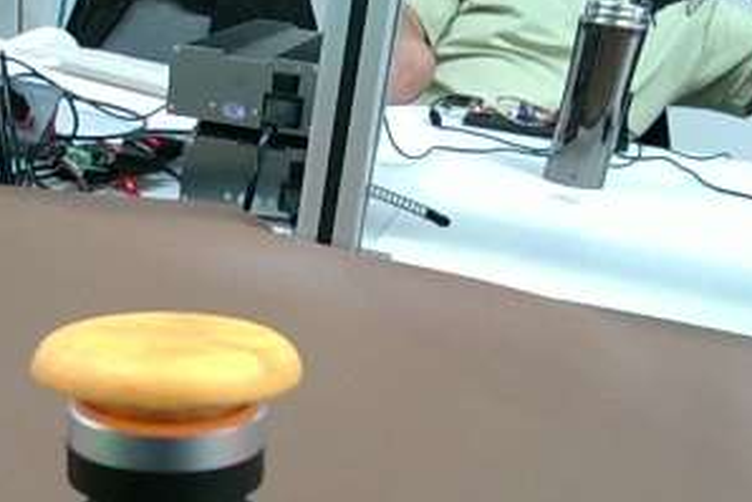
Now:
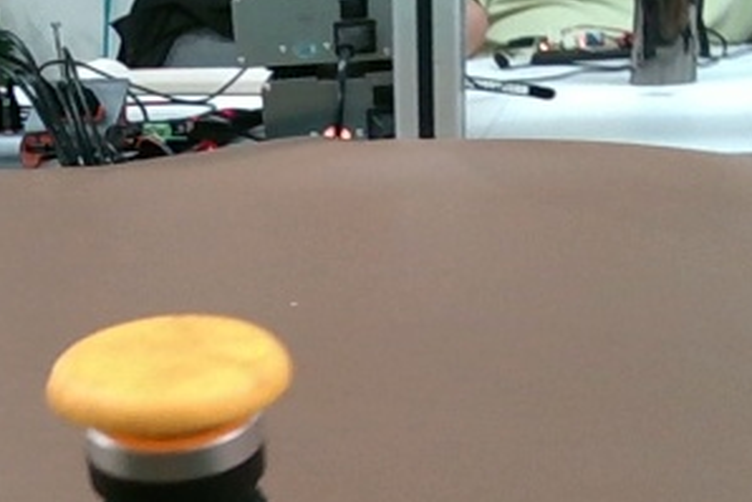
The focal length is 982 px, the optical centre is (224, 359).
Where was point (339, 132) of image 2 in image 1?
[250, 201]
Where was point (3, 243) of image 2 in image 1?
out of view
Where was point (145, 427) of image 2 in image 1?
moved
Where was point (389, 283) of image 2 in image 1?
hidden
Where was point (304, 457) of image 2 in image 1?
out of view
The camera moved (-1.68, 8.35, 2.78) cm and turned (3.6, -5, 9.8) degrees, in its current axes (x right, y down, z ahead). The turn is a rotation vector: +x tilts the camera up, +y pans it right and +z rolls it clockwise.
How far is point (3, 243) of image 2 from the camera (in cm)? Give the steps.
Same point in image 1: out of view, so can't triangulate
Depth by eye ≈ 53.6 cm
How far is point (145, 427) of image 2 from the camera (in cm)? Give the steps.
Same point in image 1: it moved, so can't triangulate
Depth by eye ≈ 13.8 cm
